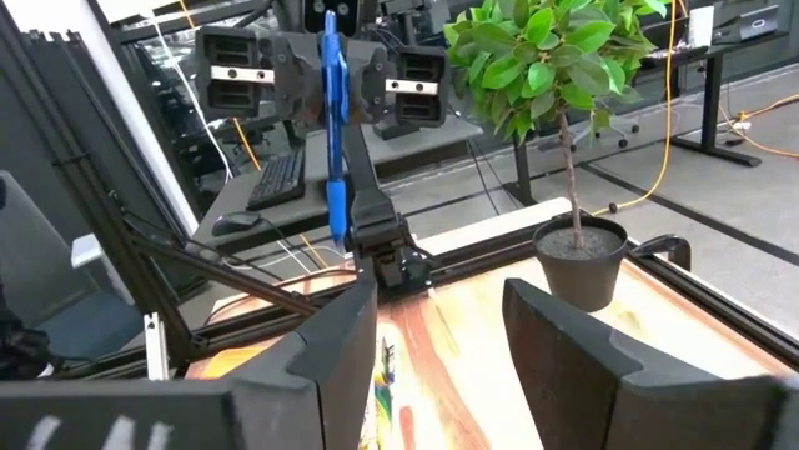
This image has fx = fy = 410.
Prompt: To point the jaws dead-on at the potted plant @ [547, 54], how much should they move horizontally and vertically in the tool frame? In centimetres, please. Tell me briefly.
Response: Shift 11.9 cm right and 7.2 cm up.

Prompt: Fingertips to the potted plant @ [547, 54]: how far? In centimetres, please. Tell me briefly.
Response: 34.3 cm away.

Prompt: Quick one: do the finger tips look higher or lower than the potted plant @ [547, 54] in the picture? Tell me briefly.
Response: In the picture, the finger tips appear lower than the potted plant @ [547, 54].

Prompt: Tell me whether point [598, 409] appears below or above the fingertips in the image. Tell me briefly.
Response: In the image, point [598, 409] is below the fingertips.

